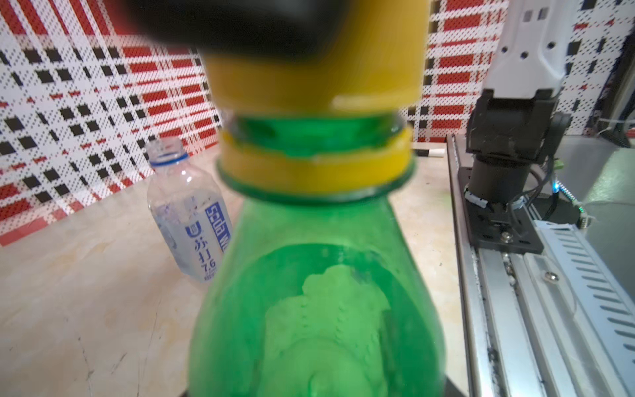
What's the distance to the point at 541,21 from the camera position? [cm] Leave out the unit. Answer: 20.2
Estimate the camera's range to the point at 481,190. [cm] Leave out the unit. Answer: 30.4
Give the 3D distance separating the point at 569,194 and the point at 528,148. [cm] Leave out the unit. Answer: 15.4
